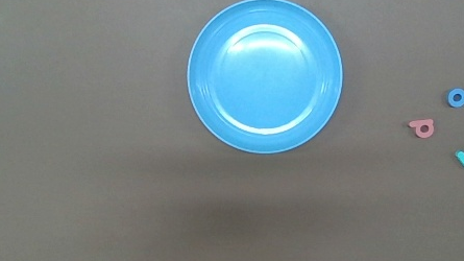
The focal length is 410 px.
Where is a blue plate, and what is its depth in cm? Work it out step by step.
Pixel: (264, 77)
Endpoints: (188, 75), (342, 75)
Size in the image = 342 − 188 = 154 px
Physical size ≈ 19.7 cm
Distance = focal length × physical size ÷ size in the image = 410 × 19.7 ÷ 154 = 52.4 cm
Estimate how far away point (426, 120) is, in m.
0.543
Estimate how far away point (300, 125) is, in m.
0.537
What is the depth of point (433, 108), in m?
0.543
